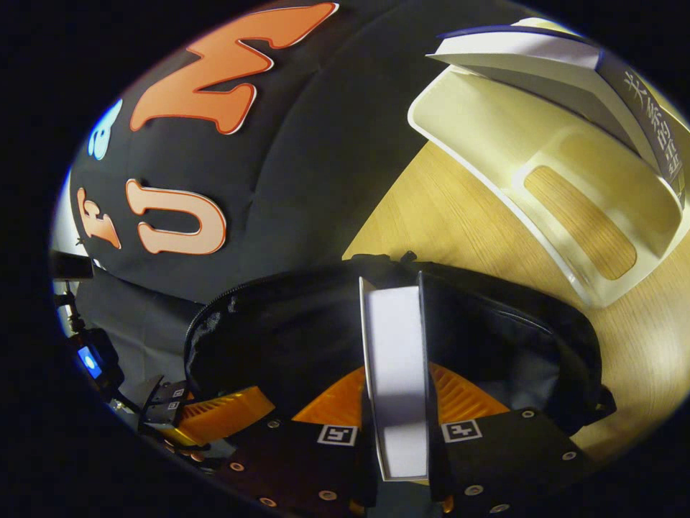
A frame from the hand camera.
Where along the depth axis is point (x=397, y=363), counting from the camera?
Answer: approximately 9.9 cm
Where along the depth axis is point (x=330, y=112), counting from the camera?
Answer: approximately 34.3 cm
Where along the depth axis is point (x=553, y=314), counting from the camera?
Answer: approximately 14.3 cm
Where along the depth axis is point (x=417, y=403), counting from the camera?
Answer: approximately 8.8 cm
